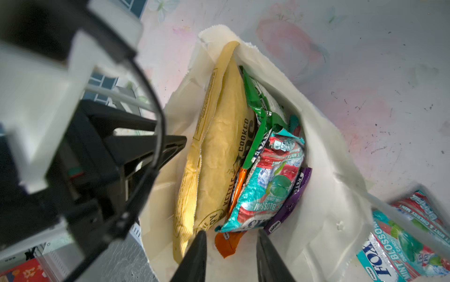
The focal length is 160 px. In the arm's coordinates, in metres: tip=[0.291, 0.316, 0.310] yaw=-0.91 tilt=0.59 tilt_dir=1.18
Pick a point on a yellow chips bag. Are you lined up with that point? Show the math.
Yellow chips bag: pixel (219, 146)
Where the gripper would land: (248, 204)
Error right in the image ≈ -0.022 m
Error up in the image ≈ 0.054 m
Image right, in the arm's axes = (cos(yaw), sin(yaw)) = (cos(-0.91), sin(-0.91)) = (0.614, -0.790)
Image up, in the arm's axes = (-sin(yaw), cos(yaw)) = (0.790, 0.614)
Move = error right × image right + error up × image up = -0.022 × (0.614, -0.790) + 0.054 × (0.790, 0.614) = (0.029, 0.051) m
Goal = tip + move = (0.291, 0.316) + (0.029, 0.051) = (0.320, 0.367) m
Length of the move = √(0.029² + 0.051²) = 0.059 m
Lined up (within 0.02 m)? 0.059 ≥ 0.02, so no
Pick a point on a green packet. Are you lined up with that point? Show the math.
Green packet: pixel (258, 104)
Where the gripper would land: (248, 204)
Error right in the image ≈ 0.010 m
Error up in the image ≈ 0.093 m
Image right, in the arm's axes = (cos(yaw), sin(yaw)) = (cos(-0.91), sin(-0.91)) = (0.614, -0.790)
Image up, in the arm's axes = (-sin(yaw), cos(yaw)) = (0.790, 0.614)
Move = error right × image right + error up × image up = 0.010 × (0.614, -0.790) + 0.093 × (0.790, 0.614) = (0.080, 0.049) m
Goal = tip + move = (0.291, 0.316) + (0.080, 0.049) = (0.371, 0.365) m
Length of the move = √(0.080² + 0.049²) = 0.094 m
Lined up (within 0.02 m)? 0.094 ≥ 0.02, so no
